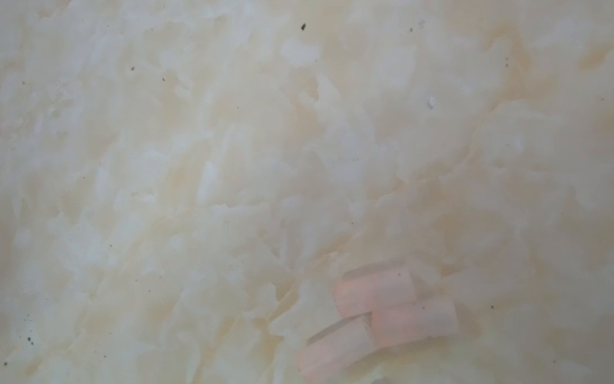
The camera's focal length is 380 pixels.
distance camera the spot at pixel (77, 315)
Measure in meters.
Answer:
0.24
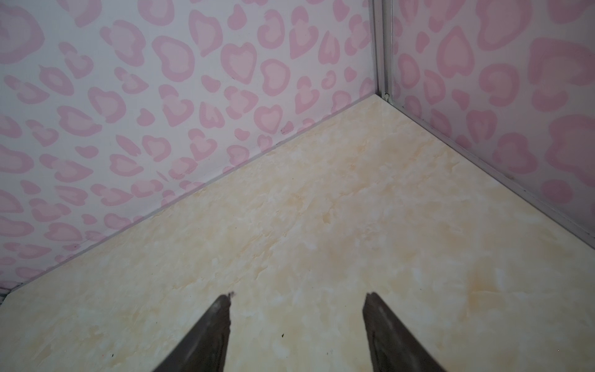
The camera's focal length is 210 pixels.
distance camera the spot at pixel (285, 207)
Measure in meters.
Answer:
0.41
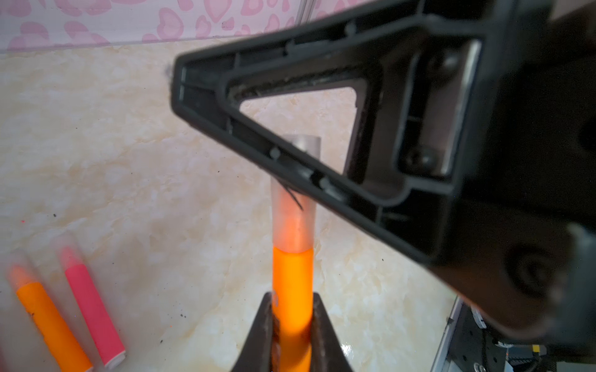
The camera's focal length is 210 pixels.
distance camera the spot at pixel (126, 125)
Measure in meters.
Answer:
0.32
